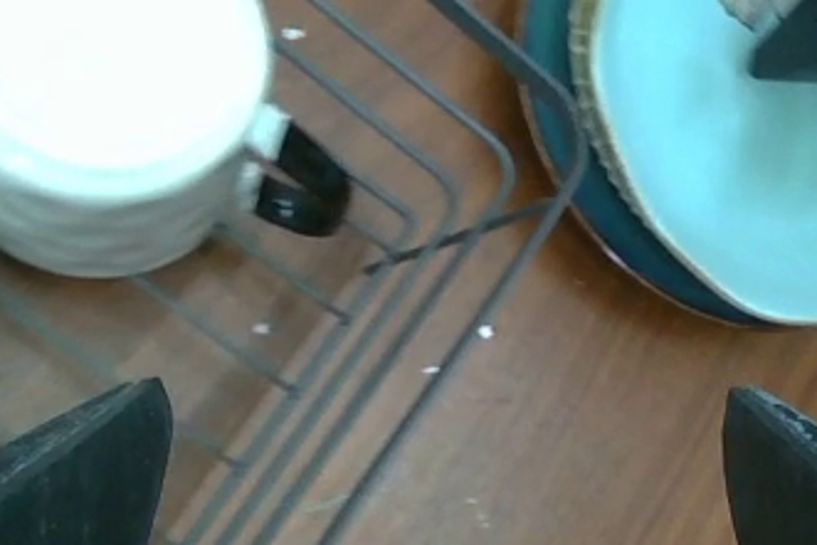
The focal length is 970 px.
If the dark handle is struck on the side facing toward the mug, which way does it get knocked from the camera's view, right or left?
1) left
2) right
2

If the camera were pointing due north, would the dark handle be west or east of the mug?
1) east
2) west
1

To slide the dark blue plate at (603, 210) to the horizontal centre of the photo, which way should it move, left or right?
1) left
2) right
1

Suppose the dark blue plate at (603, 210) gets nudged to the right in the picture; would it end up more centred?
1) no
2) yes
1

